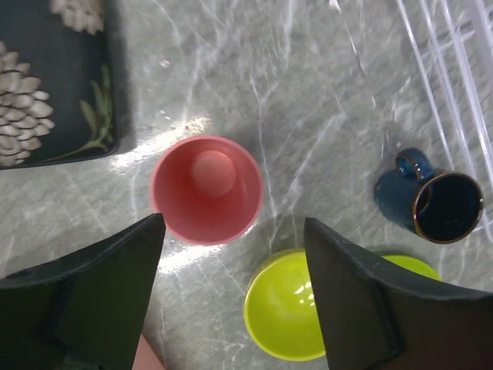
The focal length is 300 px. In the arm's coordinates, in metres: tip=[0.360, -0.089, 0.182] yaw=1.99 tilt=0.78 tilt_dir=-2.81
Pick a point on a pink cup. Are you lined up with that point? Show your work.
Pink cup: at (206, 181)
Where the gripper would land if it went straight down: (226, 186)
Error right in the picture ≈ -0.022 m
Error up in the picture ≈ 0.005 m
Picture right, in the arm's axes = (cos(yaw), sin(yaw)) = (cos(1.99), sin(1.99)) = (-0.407, 0.913)
Picture up, in the arm's axes = (-sin(yaw), cos(yaw)) = (-0.913, -0.407)
Move = error right × picture right + error up × picture up = -0.022 × (-0.407, 0.913) + 0.005 × (-0.913, -0.407) = (0.004, -0.022) m
Goal = tip + move = (0.360, -0.089) + (0.004, -0.022) = (0.364, -0.111) m
Distance to move = √(0.004² + (-0.022)²) = 0.022 m
Lined up (within 0.02 m)? 0.022 ≥ 0.02, so no
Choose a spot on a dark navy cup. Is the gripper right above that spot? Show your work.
Dark navy cup: at (435, 203)
Where the gripper would land if it went straight down: (226, 186)
Error right in the picture ≈ 0.211 m
Error up in the picture ≈ -0.014 m
Picture right, in the arm's axes = (cos(yaw), sin(yaw)) = (cos(1.99), sin(1.99)) = (-0.407, 0.913)
Picture up, in the arm's axes = (-sin(yaw), cos(yaw)) = (-0.913, -0.407)
Move = error right × picture right + error up × picture up = 0.211 × (-0.407, 0.913) + (-0.014) × (-0.913, -0.407) = (-0.073, 0.198) m
Goal = tip + move = (0.360, -0.089) + (-0.073, 0.198) = (0.287, 0.109) m
Distance to move = √((-0.073)² + 0.198²) = 0.211 m
Lined up (within 0.02 m)? 0.211 ≥ 0.02, so no
